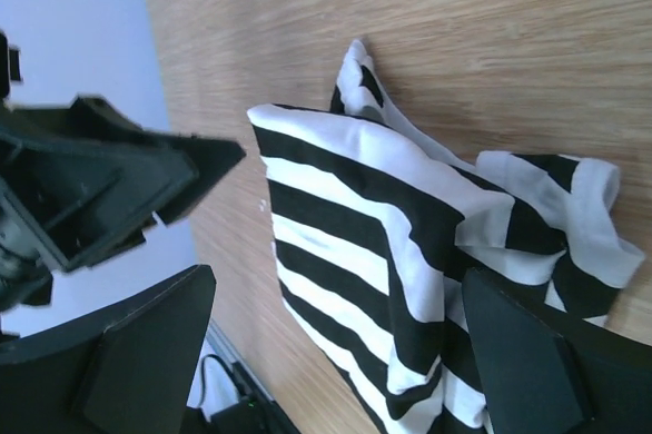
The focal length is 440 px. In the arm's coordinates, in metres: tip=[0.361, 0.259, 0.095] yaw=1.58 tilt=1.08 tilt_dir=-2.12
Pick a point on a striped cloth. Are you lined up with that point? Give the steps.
Striped cloth: at (384, 218)
Going straight down, the gripper lands at: (401, 257)
Offset right in the image ≈ -0.022 m
Offset up in the image ≈ 0.006 m
Image right, in the arm's axes = (cos(yaw), sin(yaw)) = (cos(1.58), sin(1.58)) = (-0.009, 1.000)
Image up, in the arm's axes = (-sin(yaw), cos(yaw)) = (-1.000, -0.009)
Move = offset right * image right + offset up * image up = -0.022 * (-0.009, 1.000) + 0.006 * (-1.000, -0.009) = (-0.006, -0.022) m
Target = tip + move = (0.361, 0.259) + (-0.006, -0.022) = (0.355, 0.237) m
Length of the move = sqrt((-0.006)^2 + (-0.022)^2) = 0.023 m
Lined up (within 0.02 m)? 0.023 >= 0.02, so no
